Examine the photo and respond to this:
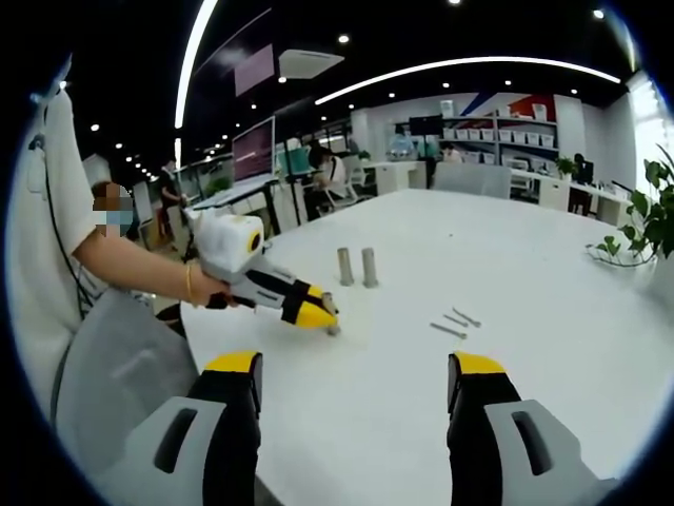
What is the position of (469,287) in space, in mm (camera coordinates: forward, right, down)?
(328, 200, 50)

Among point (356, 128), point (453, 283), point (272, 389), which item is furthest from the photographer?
point (356, 128)

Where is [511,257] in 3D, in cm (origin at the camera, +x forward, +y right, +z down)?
(38.5, 35.0, 0.1)

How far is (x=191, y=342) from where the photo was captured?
27.9cm

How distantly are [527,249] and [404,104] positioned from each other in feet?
20.465

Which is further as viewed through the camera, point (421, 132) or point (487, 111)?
point (487, 111)

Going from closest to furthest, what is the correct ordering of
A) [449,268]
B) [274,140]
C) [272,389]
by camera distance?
[272,389] → [449,268] → [274,140]

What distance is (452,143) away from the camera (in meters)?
4.587

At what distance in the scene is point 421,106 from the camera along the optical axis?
184.16 inches

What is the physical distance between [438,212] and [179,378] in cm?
82.2

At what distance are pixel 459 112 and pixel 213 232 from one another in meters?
6.227

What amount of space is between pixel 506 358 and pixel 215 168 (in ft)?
19.644

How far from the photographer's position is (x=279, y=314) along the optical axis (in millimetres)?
335

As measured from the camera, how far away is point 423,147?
369.5 cm

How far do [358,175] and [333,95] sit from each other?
2.690 metres

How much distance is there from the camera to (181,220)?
2893mm

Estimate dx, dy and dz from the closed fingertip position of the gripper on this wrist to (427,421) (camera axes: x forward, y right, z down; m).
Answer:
(0.030, 0.069, 0.089)

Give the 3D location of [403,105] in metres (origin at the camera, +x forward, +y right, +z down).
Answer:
(4.967, 1.539, -4.142)

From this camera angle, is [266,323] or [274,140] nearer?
[266,323]

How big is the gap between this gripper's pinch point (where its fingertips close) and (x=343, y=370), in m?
0.122

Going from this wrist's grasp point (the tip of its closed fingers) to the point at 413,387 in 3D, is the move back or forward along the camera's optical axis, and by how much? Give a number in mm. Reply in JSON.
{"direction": "forward", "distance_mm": 68}

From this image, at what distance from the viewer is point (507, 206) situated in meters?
0.740

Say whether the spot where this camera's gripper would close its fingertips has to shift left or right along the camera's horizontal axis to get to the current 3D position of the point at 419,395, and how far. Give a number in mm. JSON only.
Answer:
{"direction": "right", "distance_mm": 68}

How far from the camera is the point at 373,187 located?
3.912 metres

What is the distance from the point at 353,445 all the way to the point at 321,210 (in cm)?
273.1

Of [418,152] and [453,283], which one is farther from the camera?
[418,152]

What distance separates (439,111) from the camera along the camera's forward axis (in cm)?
444.7
